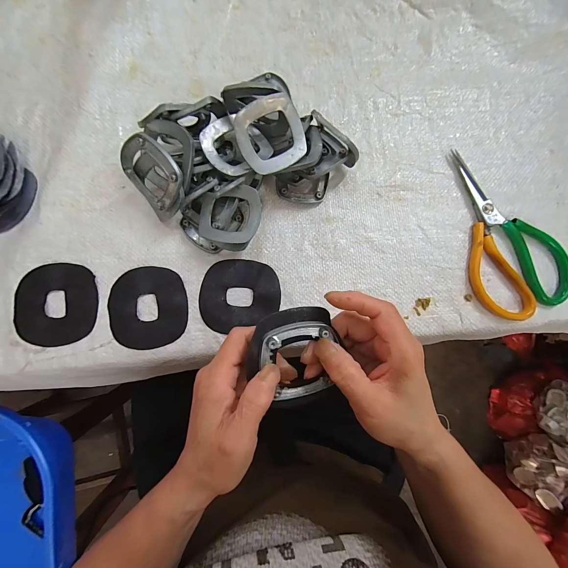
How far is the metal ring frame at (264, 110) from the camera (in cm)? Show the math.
Opposite edges: (254, 100), (287, 167)
Actual size: about 6.7 cm
Apparent size = sqrt((287 - 254)^2 + (167 - 100)^2) = 75 px
Focal length: about 270 px
Distance = focal length * actual size / apparent size = 270 * 6.7 / 75 = 24.1 cm
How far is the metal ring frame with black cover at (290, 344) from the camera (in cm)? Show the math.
Opposite edges: (249, 344), (340, 344)
Actual size: about 6.8 cm
Apparent size = 340 - 249 = 91 px
Distance = focal length * actual size / apparent size = 270 * 6.8 / 91 = 20.2 cm
